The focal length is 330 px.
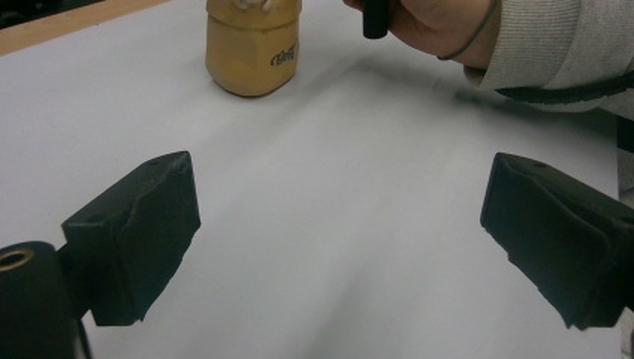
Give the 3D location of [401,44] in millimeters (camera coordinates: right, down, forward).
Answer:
(102, -164, 390)

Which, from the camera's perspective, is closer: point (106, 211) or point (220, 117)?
point (106, 211)

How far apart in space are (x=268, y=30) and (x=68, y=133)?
0.168m

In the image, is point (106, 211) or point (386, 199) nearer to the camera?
point (106, 211)

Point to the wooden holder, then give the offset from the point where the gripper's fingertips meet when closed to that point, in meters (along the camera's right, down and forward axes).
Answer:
(253, 47), offset (-0.060, -0.105, 0.141)

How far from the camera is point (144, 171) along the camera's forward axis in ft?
0.254

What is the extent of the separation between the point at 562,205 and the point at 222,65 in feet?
0.842

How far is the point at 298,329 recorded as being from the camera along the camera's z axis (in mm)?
163

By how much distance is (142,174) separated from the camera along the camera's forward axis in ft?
0.249

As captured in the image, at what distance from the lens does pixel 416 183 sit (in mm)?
238

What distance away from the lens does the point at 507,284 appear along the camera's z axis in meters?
0.190

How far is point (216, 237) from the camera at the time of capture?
193 millimetres

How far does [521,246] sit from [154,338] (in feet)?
0.524

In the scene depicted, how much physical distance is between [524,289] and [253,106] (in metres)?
0.237

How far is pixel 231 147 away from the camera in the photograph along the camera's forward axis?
0.805ft

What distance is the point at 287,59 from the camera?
11.05 inches

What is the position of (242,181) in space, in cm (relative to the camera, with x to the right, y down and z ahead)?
(-5.1, 0.1, 22.4)

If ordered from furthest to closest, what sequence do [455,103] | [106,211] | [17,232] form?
[455,103]
[17,232]
[106,211]
